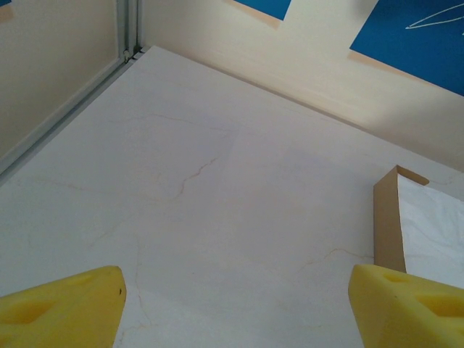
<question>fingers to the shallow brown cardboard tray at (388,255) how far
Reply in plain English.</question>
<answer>I'd put it at 13.5 inches.</answer>
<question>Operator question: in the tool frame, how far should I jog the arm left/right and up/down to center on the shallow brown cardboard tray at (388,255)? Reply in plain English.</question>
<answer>Move the gripper 7.8 inches to the right and 7.1 inches down.</answer>
